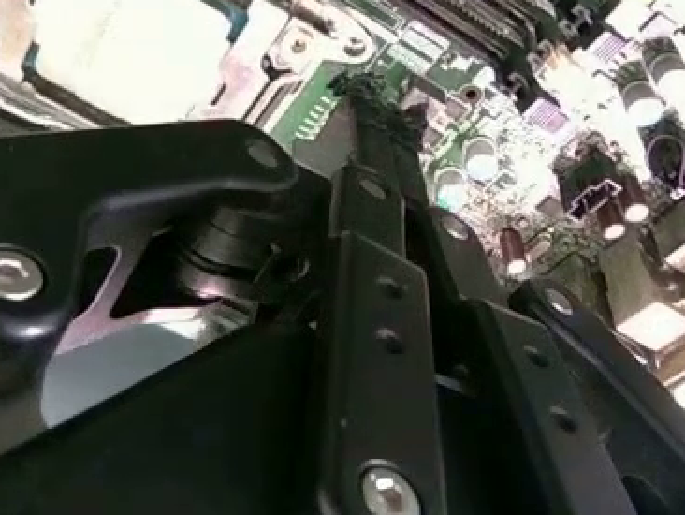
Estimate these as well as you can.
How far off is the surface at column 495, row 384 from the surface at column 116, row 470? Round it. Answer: 2 in.
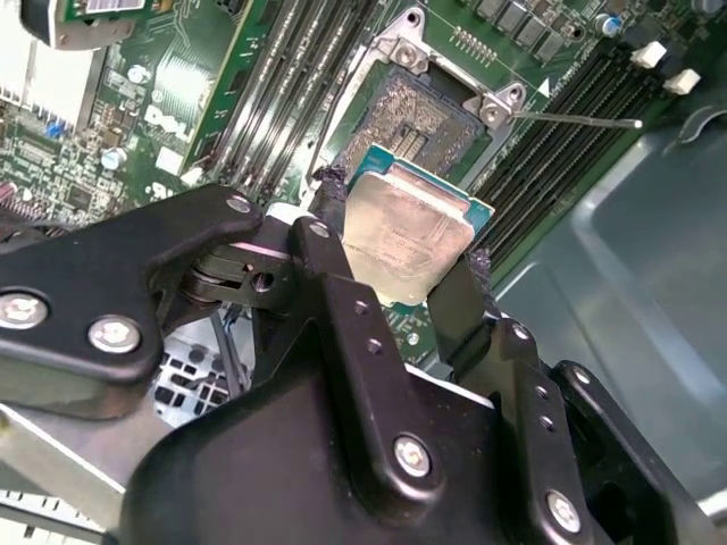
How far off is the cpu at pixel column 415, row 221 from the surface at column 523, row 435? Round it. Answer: 3 in.
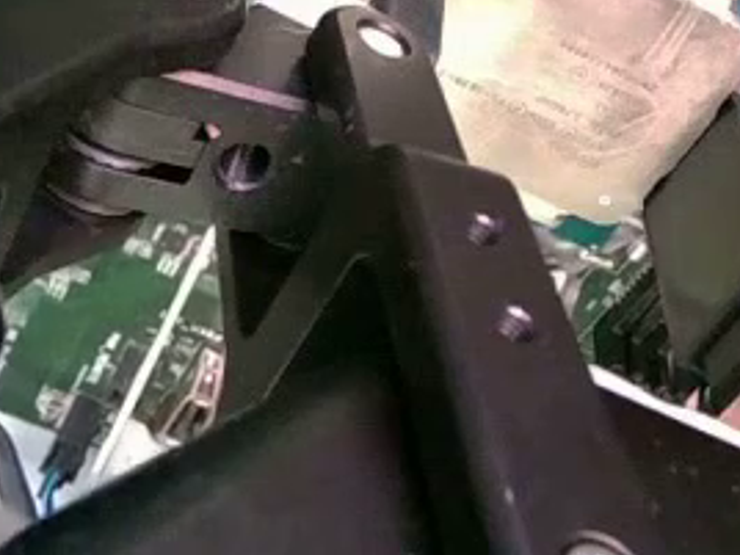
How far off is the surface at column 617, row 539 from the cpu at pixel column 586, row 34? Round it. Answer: 3 in.
